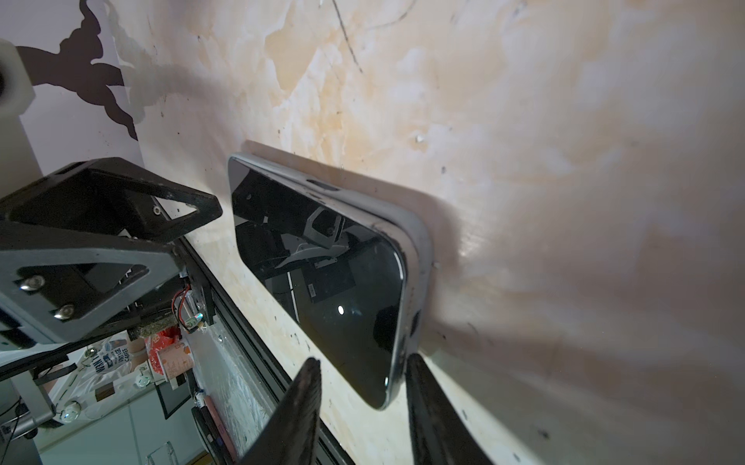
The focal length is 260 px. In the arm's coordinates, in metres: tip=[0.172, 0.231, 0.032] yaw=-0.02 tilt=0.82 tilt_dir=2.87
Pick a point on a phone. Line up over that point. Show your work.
Phone: pixel (335, 249)
Where the gripper would land: (369, 360)
Error right in the image: about -0.019 m
Error up in the image: about 0.037 m
Image right, in the arm's axes = (cos(yaw), sin(yaw)) = (cos(-0.02), sin(-0.02)) = (1.000, -0.020)
Image up, in the arm's axes = (-sin(yaw), cos(yaw)) = (0.020, 1.000)
Move = error right * image right + error up * image up = -0.019 * (1.000, -0.020) + 0.037 * (0.020, 1.000) = (-0.018, 0.037) m
Goal = tip + move = (0.172, 0.231) + (-0.018, 0.037) = (0.154, 0.268) m
Distance to move = sqrt((-0.018)^2 + 0.037^2) = 0.041 m
Lined up already (within 0.02 m)? 0.041 >= 0.02, so no
